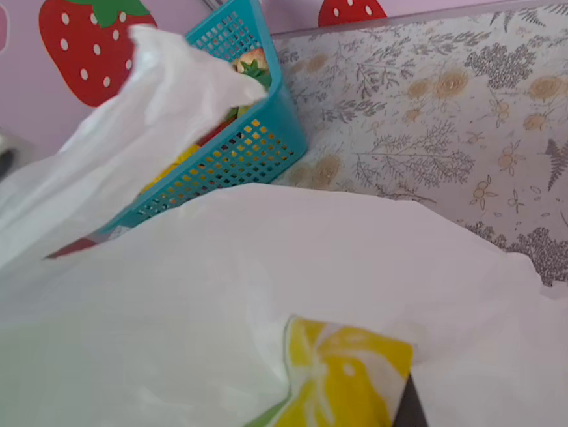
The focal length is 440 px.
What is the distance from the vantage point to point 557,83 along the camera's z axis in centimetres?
35.1

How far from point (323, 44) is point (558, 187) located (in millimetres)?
455

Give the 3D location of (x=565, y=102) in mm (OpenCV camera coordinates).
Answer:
(248, -89, 336)

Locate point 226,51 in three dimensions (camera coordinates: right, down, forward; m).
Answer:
(-0.094, -0.260, 0.755)

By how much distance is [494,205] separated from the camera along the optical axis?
34.1cm

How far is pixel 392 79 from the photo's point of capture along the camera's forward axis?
1.683 feet

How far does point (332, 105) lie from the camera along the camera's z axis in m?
0.567

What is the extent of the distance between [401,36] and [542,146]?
279 millimetres

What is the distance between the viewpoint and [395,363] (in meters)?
0.091

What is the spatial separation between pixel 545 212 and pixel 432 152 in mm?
132

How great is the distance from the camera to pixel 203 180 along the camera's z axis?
0.517 meters

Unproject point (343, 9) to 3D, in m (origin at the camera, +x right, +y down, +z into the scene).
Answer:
(0.094, -0.310, 0.673)

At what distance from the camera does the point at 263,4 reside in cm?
79.0

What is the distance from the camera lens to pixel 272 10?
78.8 centimetres

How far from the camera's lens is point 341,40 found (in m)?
0.643
